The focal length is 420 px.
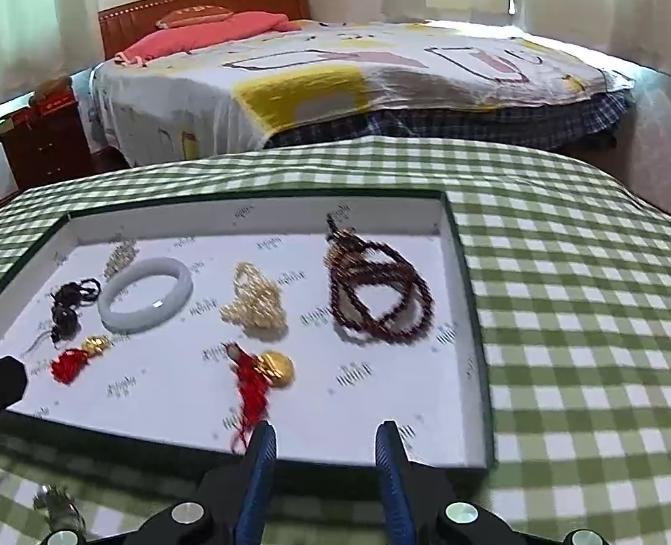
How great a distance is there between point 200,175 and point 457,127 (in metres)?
0.547

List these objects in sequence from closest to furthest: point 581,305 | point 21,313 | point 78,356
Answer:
point 78,356, point 581,305, point 21,313

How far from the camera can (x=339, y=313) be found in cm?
22.7

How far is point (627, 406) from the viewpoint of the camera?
175mm

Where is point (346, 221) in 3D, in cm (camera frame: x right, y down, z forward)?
(0.8, -3.8, 31.0)

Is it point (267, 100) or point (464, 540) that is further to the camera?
point (267, 100)

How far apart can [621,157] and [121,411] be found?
176.5 centimetres

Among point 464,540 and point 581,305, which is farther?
point 581,305

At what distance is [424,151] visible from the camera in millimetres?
492

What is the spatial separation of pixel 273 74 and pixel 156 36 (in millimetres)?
1737

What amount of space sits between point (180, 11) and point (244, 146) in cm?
193.7

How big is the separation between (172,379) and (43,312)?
0.152 meters

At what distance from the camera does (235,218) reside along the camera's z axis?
319mm

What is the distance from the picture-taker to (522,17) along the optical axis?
137.7 cm

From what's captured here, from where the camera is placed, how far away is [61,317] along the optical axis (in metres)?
0.240

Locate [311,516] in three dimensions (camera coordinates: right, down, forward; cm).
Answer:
(-0.9, 9.7, 14.7)

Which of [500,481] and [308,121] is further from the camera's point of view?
[308,121]

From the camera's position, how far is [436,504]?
0.251ft

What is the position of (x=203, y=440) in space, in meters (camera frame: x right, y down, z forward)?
(-0.062, 0.077, 0.178)

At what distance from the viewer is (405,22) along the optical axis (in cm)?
184.3

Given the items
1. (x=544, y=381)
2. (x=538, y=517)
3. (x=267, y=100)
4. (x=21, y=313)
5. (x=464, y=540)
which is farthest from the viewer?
(x=267, y=100)

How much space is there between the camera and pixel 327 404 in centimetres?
19.1

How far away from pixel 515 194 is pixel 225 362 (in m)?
0.285
